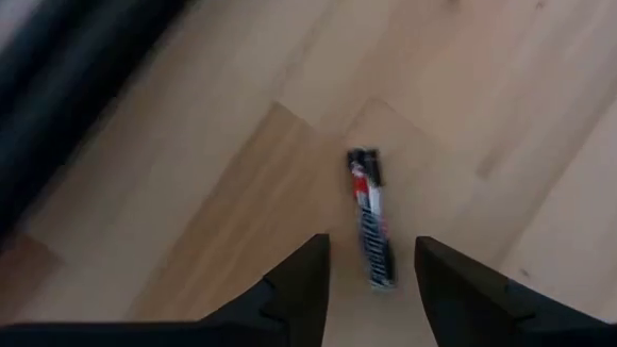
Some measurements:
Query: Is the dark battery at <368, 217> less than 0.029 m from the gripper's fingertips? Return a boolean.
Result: true
